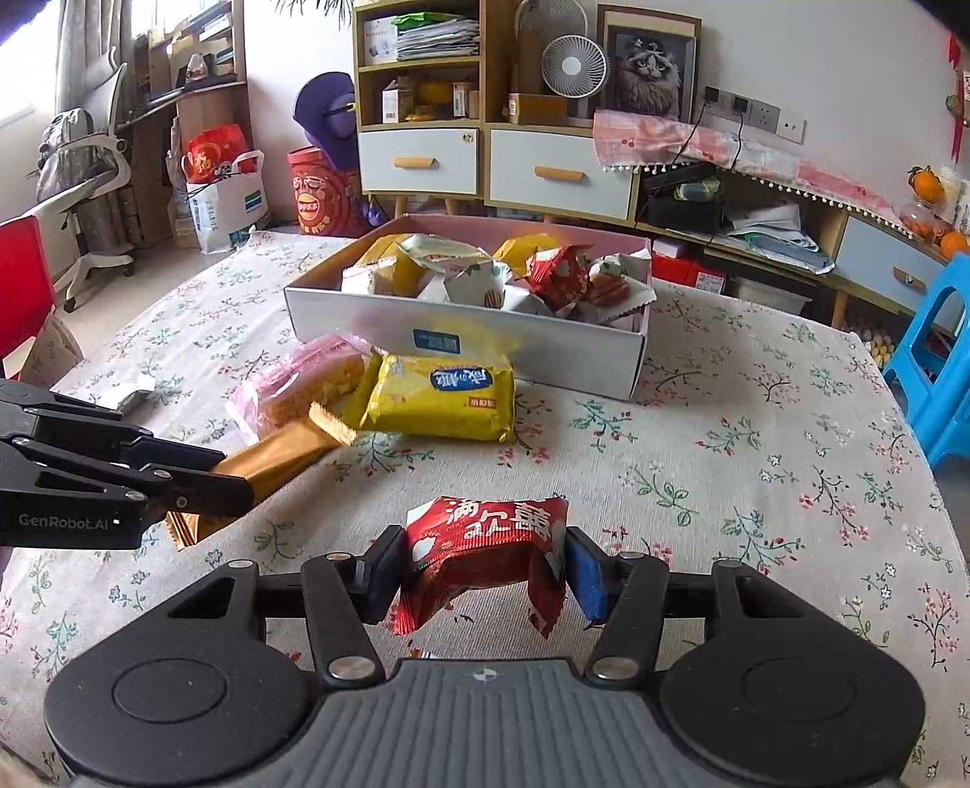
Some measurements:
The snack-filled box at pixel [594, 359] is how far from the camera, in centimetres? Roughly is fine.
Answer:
Around 25cm
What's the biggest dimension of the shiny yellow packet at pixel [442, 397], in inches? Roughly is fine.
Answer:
Around 3in
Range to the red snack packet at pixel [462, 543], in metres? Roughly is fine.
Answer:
Around 0.12m
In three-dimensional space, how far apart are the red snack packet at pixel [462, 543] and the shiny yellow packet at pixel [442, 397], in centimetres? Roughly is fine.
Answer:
Around 13cm
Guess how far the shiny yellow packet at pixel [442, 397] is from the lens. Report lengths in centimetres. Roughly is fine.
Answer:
Around 23cm
